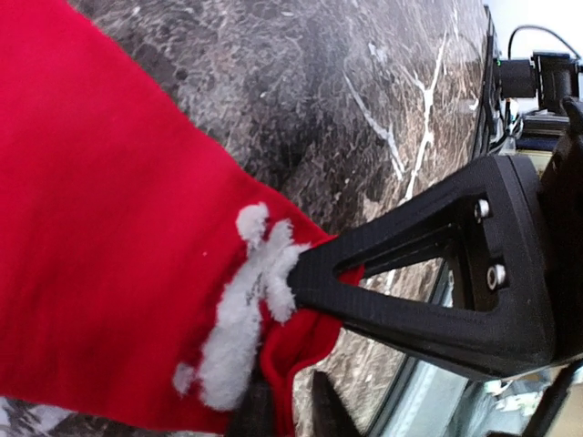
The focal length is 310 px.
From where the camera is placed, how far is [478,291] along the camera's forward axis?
9.0cm

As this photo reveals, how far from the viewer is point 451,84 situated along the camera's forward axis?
0.727 feet

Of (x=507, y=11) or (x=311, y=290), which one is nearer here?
(x=311, y=290)

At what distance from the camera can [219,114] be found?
8.2 cm

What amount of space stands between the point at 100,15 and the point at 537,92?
0.50 meters

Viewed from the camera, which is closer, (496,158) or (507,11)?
(496,158)

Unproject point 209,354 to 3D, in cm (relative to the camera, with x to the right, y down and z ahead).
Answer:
(-2.1, 3.8, 8.0)

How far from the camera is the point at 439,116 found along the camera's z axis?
0.663 feet

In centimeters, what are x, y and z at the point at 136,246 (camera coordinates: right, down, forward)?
(-3.3, 0.6, 6.5)

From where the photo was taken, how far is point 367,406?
18.0cm

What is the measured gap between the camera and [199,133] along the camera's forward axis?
7.3 cm

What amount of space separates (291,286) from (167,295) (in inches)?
1.52

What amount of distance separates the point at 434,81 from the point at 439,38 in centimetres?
4.9

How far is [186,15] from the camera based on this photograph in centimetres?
7.0

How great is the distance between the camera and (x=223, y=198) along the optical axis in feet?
0.26

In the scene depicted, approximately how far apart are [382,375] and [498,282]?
0.477 feet

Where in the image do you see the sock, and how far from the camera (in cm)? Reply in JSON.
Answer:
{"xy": [100, 237], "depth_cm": 5.9}
